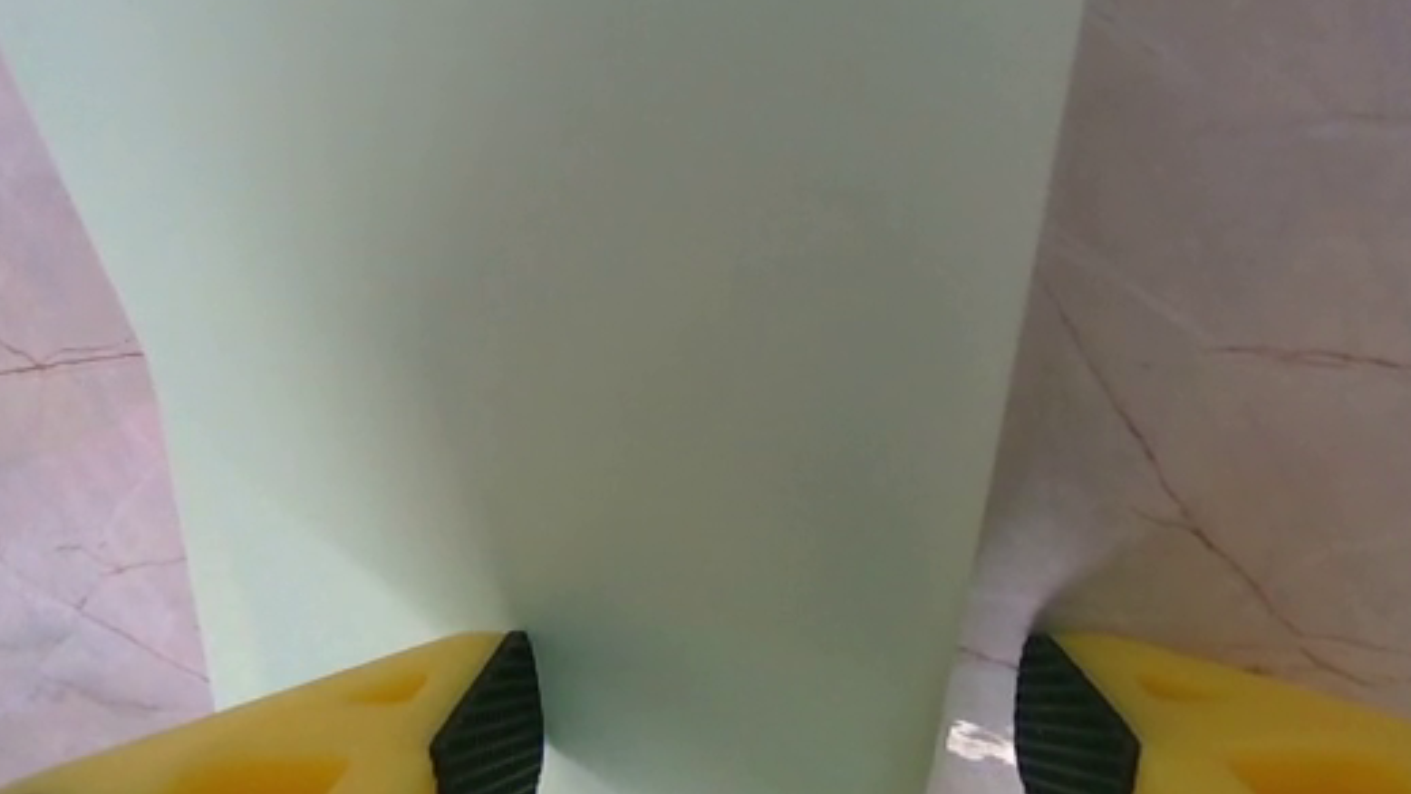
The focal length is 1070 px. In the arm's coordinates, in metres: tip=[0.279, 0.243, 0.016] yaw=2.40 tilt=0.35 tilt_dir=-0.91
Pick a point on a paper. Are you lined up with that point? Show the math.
Paper: pixel (588, 169)
Going straight down, the gripper lands at: (804, 637)
Gap right in the image ~ -0.017 m
Gap up in the image ~ 0.044 m
Image right, in the arm's axes = (cos(yaw), sin(yaw)) = (cos(2.40), sin(2.40)) = (-0.737, 0.675)
Image up, in the arm's axes = (-sin(yaw), cos(yaw)) = (-0.675, -0.737)
Move = gap right * image right + gap up * image up = -0.017 * (-0.737, 0.675) + 0.044 * (-0.675, -0.737) = (-0.017, -0.044) m
Target = tip + move = (0.279, 0.243) + (-0.017, -0.044) = (0.262, 0.199) m
Length of the move = sqrt((-0.017)**2 + (-0.044)**2) = 0.047 m
Lined up (within 0.02 m)? 0.047 >= 0.02, so no
